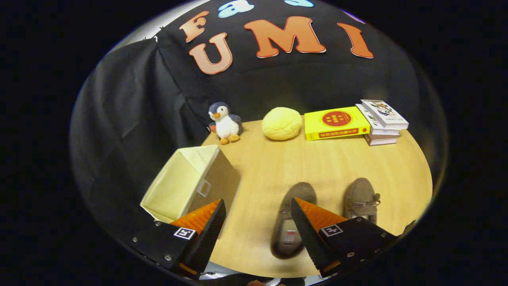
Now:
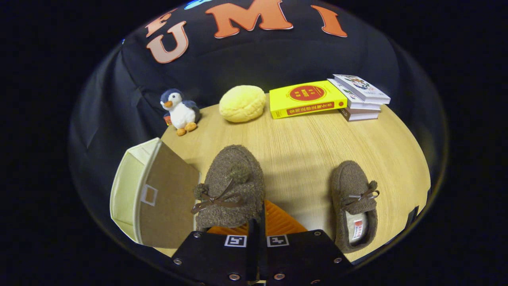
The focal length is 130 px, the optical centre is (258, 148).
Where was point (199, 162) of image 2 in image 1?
[241, 169]
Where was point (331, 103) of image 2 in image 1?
[356, 129]
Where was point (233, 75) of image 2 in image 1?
[272, 94]
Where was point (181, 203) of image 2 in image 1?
[224, 199]
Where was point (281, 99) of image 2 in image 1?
[315, 123]
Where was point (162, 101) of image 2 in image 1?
[210, 112]
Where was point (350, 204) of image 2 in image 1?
[356, 208]
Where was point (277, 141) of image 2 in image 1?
[309, 159]
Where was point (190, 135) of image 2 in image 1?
[232, 145]
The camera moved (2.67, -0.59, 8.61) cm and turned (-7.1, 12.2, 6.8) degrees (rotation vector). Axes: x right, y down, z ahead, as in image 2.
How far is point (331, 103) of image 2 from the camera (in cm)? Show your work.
In image 1: (356, 129)
Lens distortion: too large to triangulate
Estimated depth ≈ 34.6 cm
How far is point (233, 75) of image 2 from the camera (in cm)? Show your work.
In image 1: (272, 94)
Lens distortion: too large to triangulate
Estimated depth ≈ 54.0 cm
